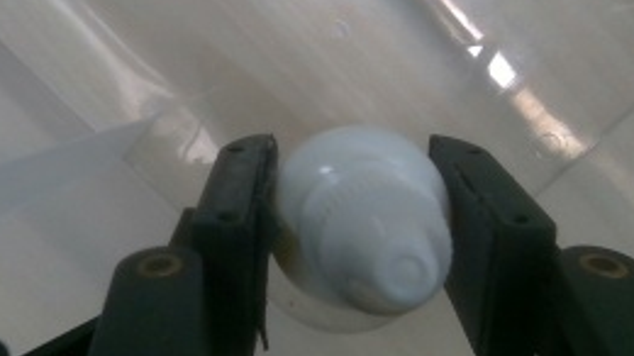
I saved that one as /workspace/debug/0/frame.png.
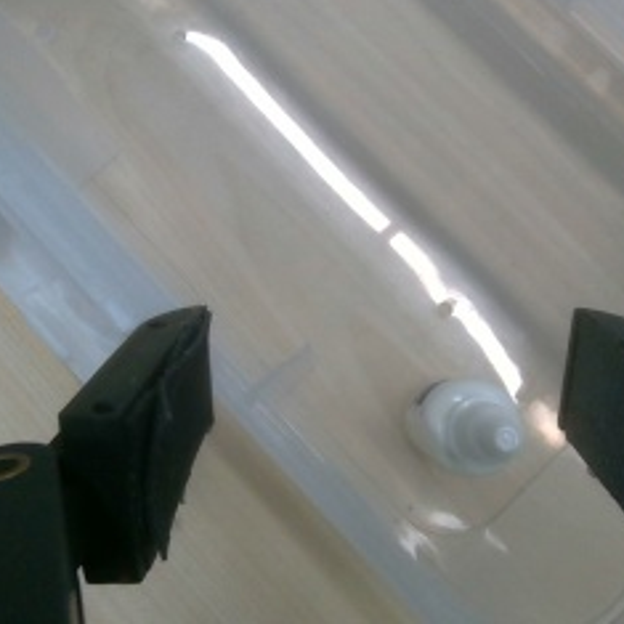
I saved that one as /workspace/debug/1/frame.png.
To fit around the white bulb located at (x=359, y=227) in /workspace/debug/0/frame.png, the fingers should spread three centimetres.
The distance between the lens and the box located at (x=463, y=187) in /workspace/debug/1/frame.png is twenty-four centimetres.
